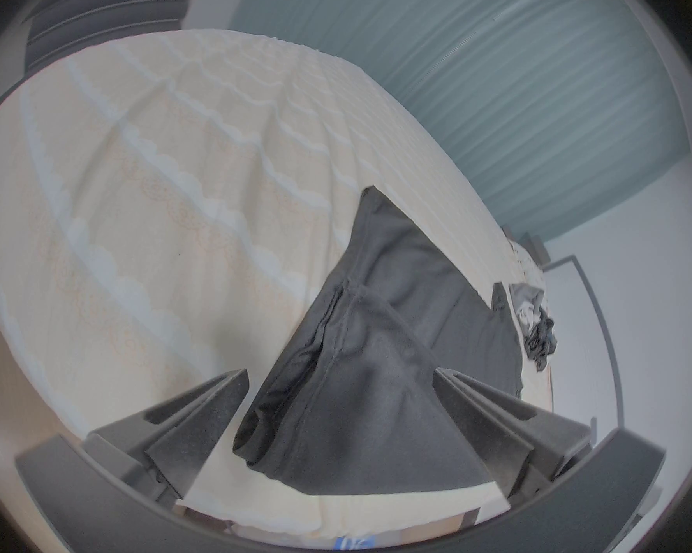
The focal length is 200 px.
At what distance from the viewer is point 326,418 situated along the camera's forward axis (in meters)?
0.10

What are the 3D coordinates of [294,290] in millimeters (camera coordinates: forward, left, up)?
(137, 36, -9)

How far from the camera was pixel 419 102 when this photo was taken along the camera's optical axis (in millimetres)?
1059

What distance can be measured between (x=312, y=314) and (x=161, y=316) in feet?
0.30

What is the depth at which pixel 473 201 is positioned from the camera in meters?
0.84

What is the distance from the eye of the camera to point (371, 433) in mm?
117

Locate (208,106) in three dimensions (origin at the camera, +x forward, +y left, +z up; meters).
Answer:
(0.141, 0.139, 0.175)

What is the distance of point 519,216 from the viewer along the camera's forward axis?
1379 millimetres

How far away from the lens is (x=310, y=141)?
0.21 metres

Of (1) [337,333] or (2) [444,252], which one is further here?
(2) [444,252]

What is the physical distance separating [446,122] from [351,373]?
5.395 feet

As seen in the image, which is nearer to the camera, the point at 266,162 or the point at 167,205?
the point at 167,205

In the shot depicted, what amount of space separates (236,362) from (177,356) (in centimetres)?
3.2

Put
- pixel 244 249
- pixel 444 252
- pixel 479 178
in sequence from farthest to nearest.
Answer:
pixel 479 178, pixel 444 252, pixel 244 249

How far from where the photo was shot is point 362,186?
24.2 cm

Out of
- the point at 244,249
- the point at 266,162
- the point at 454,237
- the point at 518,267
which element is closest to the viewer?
the point at 244,249

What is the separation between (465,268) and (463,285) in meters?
0.08

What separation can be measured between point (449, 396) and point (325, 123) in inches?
13.44

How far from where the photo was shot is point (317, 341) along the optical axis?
124 millimetres

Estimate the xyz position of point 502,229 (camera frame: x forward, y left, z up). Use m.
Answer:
(1.518, -1.404, 0.412)

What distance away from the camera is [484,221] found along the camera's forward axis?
0.80 metres

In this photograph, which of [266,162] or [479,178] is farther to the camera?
[479,178]

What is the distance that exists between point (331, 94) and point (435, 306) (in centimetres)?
45.4
